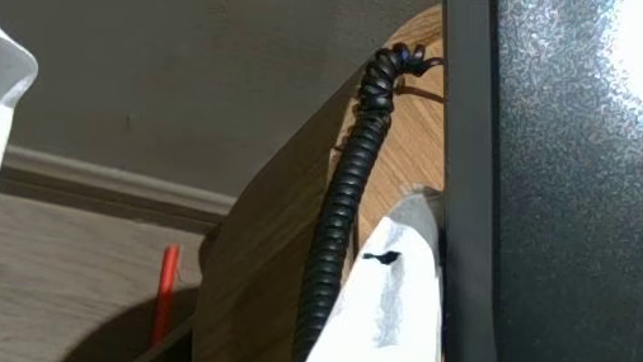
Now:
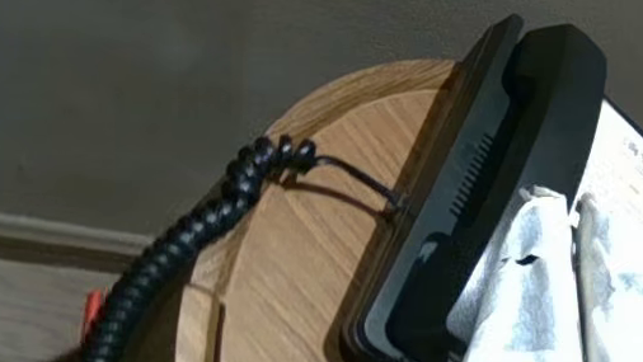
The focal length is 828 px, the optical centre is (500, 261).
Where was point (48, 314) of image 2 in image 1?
[129, 264]
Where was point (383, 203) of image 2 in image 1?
hidden
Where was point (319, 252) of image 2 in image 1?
[426, 146]
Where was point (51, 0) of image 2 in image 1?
out of view
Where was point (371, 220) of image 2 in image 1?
hidden
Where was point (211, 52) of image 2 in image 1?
[308, 4]
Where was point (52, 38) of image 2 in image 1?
out of view
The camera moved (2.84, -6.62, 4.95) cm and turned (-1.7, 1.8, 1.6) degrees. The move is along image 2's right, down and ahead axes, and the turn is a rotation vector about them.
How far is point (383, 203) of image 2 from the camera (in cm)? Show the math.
Same point in image 1: hidden, so can't triangulate
Estimated depth ~ 39.3 cm
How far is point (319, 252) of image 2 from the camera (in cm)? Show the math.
Same point in image 1: (426, 146)
Lens distortion: small
Corrected for the turn = (426, 146) rotated by (1.7, -1.8, -1.6) degrees = (396, 123)
Disparity in y = 123 - 252 = -129 px
Pixels from centre = 123 - 261 = -138 px
Depth = (focal length * move down - pixels from centre * move ahead) / disparity = (828 * (-6.62) - (-138) * 4.95) / (-129) = (-5481.36 - (-683.1)) / (-129) = -4798.26 / (-129) = 37.2 cm
